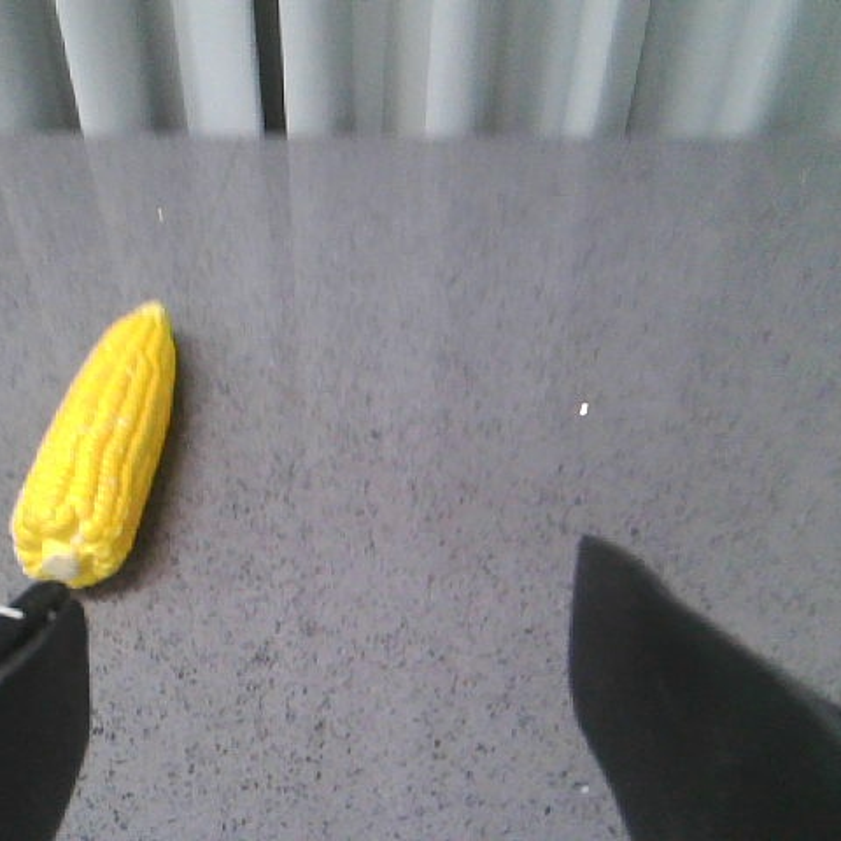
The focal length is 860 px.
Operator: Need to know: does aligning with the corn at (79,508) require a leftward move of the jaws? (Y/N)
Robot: Y
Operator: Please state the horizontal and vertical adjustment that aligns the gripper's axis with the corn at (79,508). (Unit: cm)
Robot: 9.6 cm to the left and 8.5 cm down
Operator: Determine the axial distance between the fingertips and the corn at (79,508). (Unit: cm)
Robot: 19.9 cm
